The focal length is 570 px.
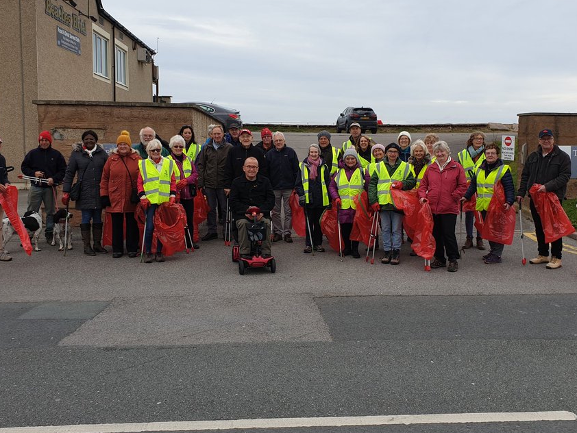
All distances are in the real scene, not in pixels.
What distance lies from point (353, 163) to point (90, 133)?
4.51 meters

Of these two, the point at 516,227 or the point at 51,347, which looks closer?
the point at 51,347

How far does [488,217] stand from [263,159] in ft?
12.8

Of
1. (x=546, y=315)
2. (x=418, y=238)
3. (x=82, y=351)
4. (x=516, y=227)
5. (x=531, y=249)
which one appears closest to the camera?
(x=82, y=351)

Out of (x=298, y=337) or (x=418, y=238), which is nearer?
(x=298, y=337)

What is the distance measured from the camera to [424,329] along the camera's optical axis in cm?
580

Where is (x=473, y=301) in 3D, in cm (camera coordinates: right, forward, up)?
(223, 685, -102)

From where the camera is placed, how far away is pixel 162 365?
492cm

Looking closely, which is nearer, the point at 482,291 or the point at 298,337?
the point at 298,337

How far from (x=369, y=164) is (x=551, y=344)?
4695 millimetres

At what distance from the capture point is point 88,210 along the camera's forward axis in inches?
381

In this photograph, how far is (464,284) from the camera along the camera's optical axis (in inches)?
302

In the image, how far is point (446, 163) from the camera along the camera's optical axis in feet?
27.7

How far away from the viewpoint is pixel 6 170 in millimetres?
9357

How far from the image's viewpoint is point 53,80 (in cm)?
1860

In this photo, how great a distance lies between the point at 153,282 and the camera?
7.88 meters

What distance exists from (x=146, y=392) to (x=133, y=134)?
8.57m

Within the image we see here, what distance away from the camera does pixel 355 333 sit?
570 cm

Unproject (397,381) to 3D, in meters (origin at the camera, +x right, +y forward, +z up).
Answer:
(0.86, 4.52, -1.30)

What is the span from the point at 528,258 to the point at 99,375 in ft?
23.8

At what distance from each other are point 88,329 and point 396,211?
16.2 ft

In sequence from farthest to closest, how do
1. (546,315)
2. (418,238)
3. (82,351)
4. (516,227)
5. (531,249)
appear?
1. (516,227)
2. (531,249)
3. (418,238)
4. (546,315)
5. (82,351)

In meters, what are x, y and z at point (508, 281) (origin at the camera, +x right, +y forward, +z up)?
(3.04, 7.80, -0.90)
